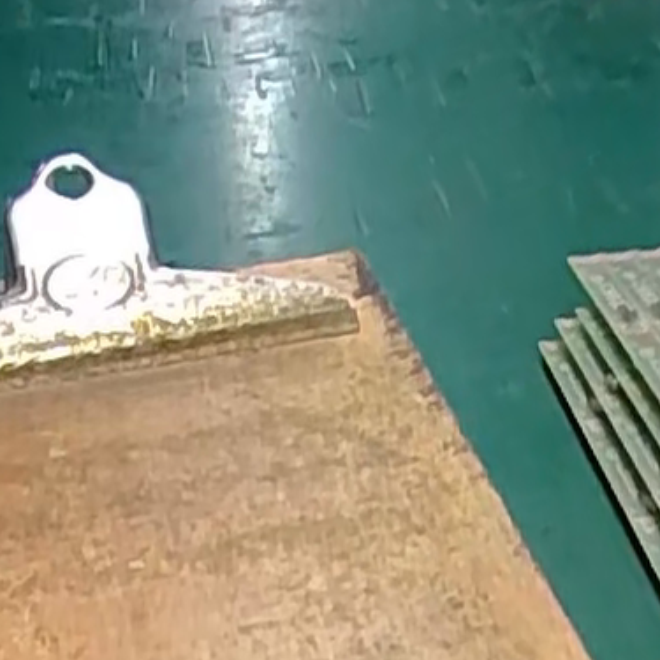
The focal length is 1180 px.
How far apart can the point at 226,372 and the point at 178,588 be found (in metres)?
0.066

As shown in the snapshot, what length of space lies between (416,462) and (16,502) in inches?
3.21

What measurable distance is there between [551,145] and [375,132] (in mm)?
59

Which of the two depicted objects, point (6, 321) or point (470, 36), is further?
point (470, 36)

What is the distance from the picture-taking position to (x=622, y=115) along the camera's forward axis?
413 mm

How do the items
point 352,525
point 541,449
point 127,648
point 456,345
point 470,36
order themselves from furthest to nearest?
point 470,36 > point 456,345 > point 541,449 > point 352,525 > point 127,648

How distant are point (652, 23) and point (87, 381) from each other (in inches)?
12.89

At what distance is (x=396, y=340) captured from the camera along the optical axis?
28.5 centimetres

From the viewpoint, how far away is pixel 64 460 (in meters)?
0.246

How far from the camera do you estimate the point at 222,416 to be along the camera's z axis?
10.19 inches

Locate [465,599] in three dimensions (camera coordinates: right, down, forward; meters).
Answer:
(0.025, 0.049, 0.216)

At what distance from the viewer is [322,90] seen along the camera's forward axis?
43.1cm

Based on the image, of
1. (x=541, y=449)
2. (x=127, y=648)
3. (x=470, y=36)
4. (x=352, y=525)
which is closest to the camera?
(x=127, y=648)

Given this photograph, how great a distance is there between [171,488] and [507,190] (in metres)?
0.170

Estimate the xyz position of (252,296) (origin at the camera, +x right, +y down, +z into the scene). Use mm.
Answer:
(-19, -8, 285)

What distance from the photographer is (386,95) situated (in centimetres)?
43.1

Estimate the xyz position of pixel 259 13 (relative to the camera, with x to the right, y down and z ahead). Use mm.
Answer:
(-30, -133, 502)

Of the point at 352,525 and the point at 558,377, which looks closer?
the point at 352,525

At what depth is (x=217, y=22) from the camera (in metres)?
0.490

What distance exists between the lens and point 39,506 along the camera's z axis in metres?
0.235

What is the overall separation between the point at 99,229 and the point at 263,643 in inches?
4.63

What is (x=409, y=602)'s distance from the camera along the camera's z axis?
215 mm

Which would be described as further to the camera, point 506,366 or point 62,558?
point 506,366
